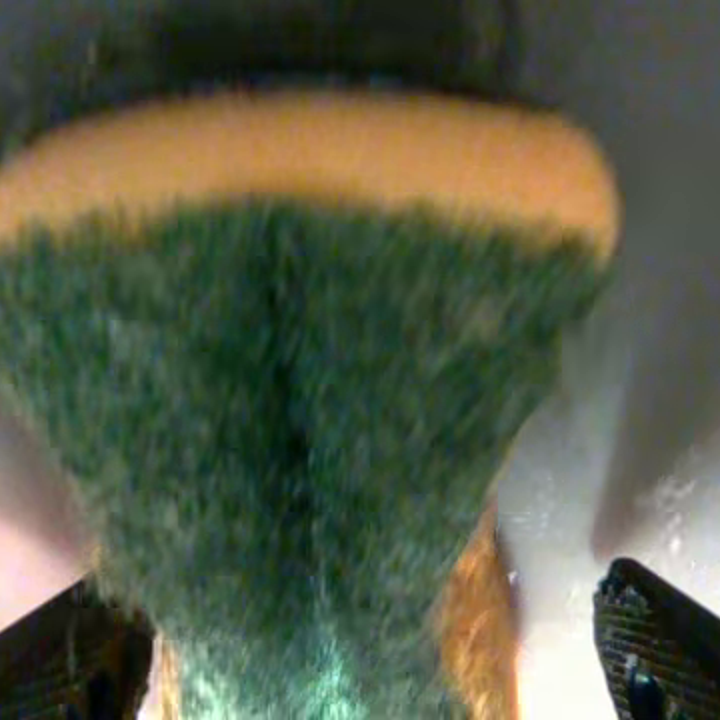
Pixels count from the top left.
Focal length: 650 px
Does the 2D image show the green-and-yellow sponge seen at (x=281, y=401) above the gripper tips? yep
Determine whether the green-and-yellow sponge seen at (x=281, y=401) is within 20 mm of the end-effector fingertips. nope
